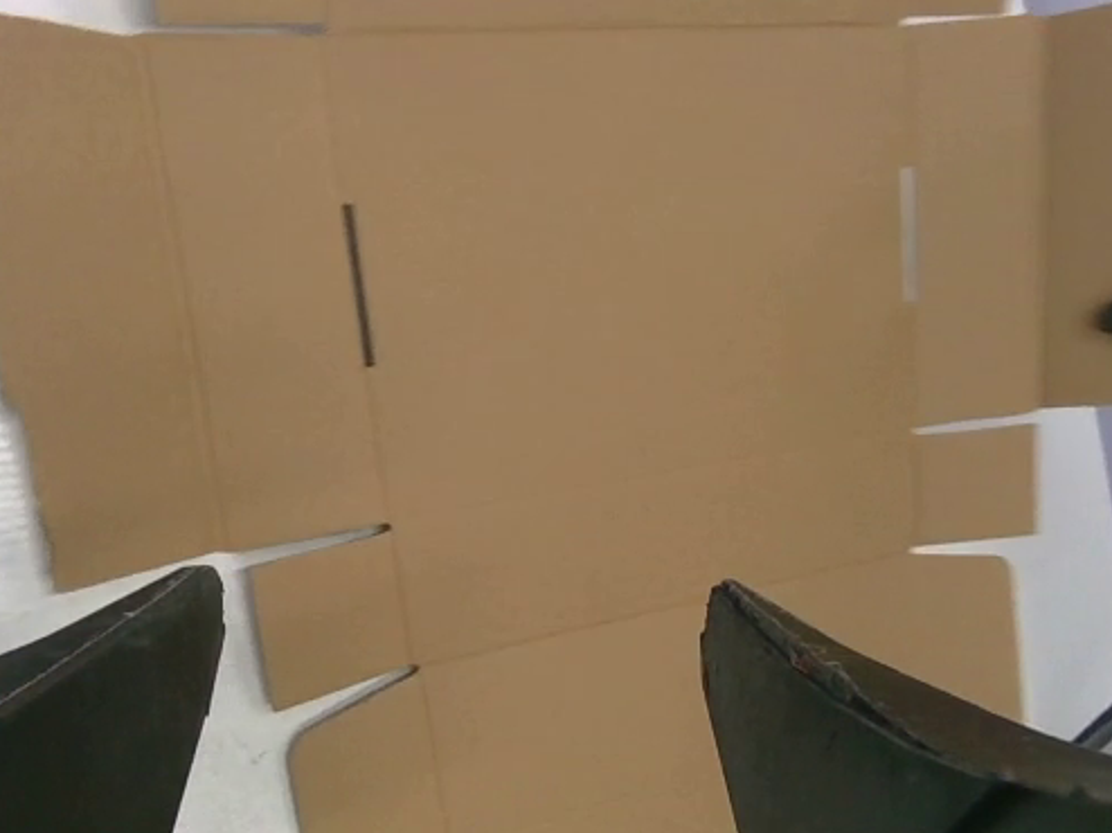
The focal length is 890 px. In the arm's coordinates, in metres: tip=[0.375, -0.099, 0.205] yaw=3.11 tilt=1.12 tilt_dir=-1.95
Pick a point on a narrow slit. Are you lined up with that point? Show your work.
Narrow slit: at (350, 215)
Spot straight below the gripper: (167, 596)
Error right in the image ~ 0.060 m
Error up in the image ~ 0.151 m
Image right, in the arm's axes = (cos(yaw), sin(yaw)) = (cos(3.11), sin(3.11)) = (-1.000, 0.032)
Image up, in the arm's axes = (-sin(yaw), cos(yaw)) = (-0.032, -1.000)
Move = error right * image right + error up * image up = 0.060 * (-1.000, 0.032) + 0.151 * (-0.032, -1.000) = (-0.065, -0.149) m
Goal = tip + move = (0.375, -0.099) + (-0.065, -0.149) = (0.310, -0.248) m
Length of the move = sqrt((-0.065)**2 + (-0.149)**2) = 0.163 m
Lined up (within 0.02 m)? 0.163 >= 0.02, so no
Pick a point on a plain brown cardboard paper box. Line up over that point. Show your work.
Plain brown cardboard paper box: at (656, 372)
Spot straight below the gripper: (167, 596)
Error right in the image ~ 0.205 m
Error up in the image ~ 0.104 m
Image right, in the arm's axes = (cos(yaw), sin(yaw)) = (cos(3.11), sin(3.11)) = (-1.000, 0.032)
Image up, in the arm's axes = (-sin(yaw), cos(yaw)) = (-0.032, -1.000)
Move = error right * image right + error up * image up = 0.205 * (-1.000, 0.032) + 0.104 * (-0.032, -1.000) = (-0.208, -0.097) m
Goal = tip + move = (0.375, -0.099) + (-0.208, -0.097) = (0.167, -0.196) m
Length of the move = sqrt((-0.208)**2 + (-0.097)**2) = 0.230 m
Lined up before the move (within 0.02 m)? 0.230 >= 0.02, so no
